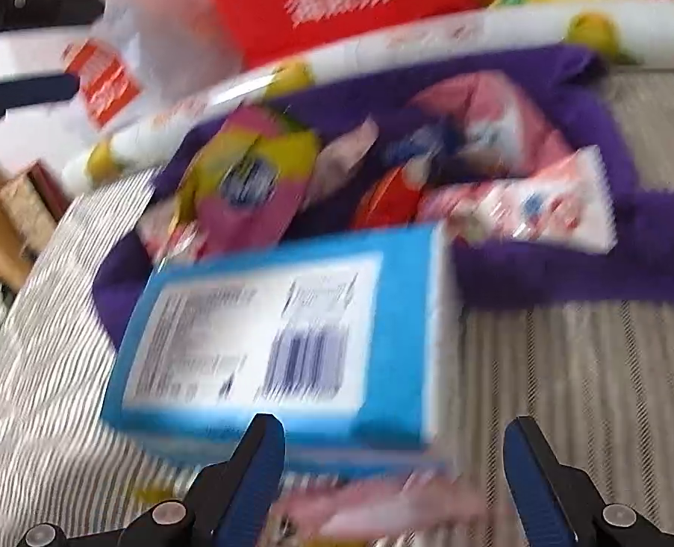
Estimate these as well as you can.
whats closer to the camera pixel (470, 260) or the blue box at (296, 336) blue box at (296, 336)
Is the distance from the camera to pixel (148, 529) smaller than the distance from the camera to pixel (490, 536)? Yes.
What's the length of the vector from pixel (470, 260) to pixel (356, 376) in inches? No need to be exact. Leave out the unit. 3
